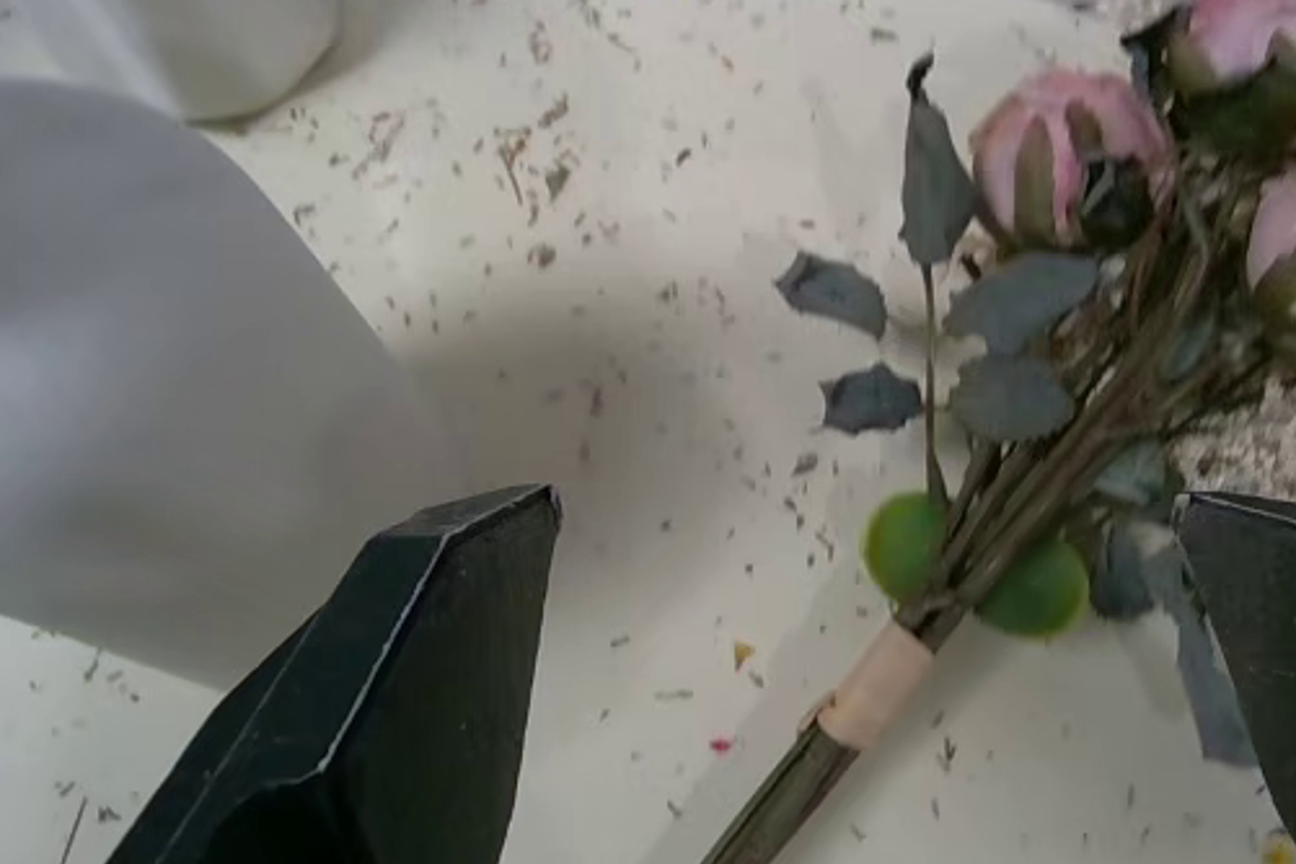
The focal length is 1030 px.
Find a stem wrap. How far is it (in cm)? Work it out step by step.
Pixel: (875, 686)
Edge pixels: (835, 741), (915, 639)
Size in the image = √((915 − 835)² + (741 − 639)²) = 130 px
Real size ≈ 2.6 cm
Distance = focal length × real size / size in the image = 1030 × 2.6 / 130 = 20.6 cm
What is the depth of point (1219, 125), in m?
0.199
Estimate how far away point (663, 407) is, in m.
0.256
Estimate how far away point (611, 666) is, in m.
0.227
